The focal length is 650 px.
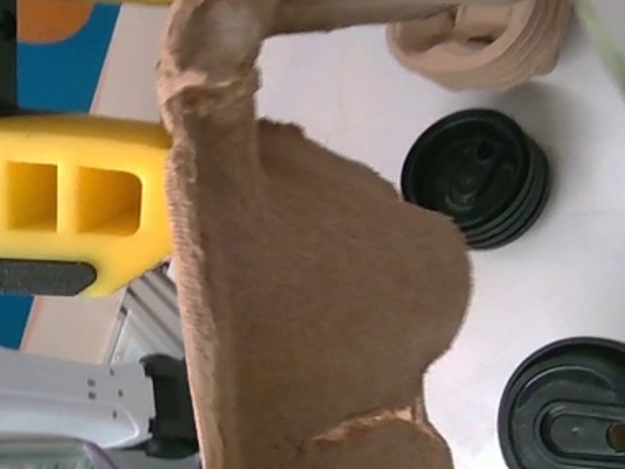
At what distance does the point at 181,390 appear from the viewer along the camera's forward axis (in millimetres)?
562

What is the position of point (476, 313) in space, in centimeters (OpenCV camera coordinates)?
(11.9, 5.8, 48.2)

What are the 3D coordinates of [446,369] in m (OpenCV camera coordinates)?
(0.100, 0.102, 0.491)

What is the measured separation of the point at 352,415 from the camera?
98 mm

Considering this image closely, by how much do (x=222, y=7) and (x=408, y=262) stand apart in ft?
0.147

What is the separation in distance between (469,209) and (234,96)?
0.389m

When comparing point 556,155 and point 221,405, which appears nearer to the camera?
point 221,405

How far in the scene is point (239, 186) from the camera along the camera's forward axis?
0.081 meters

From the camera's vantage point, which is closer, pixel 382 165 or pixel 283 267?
pixel 283 267

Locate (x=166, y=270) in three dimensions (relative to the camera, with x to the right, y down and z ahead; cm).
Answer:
(-18.8, 4.7, 82.3)

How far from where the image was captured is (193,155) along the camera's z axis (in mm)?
76

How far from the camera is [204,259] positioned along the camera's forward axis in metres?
0.076

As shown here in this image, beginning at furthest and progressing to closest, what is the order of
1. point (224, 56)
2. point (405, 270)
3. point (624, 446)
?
1. point (624, 446)
2. point (405, 270)
3. point (224, 56)

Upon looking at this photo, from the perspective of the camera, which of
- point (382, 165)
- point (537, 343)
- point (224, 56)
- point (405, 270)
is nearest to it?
point (224, 56)

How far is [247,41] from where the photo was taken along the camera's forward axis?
7.6 cm

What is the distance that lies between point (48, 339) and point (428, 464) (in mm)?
812

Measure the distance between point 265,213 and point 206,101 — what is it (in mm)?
16

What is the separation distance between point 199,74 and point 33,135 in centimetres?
3.7

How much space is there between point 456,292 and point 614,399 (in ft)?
0.740

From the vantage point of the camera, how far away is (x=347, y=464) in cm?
10.0

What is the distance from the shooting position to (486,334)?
0.473 m

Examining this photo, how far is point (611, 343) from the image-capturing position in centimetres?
30.6

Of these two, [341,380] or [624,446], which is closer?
[341,380]
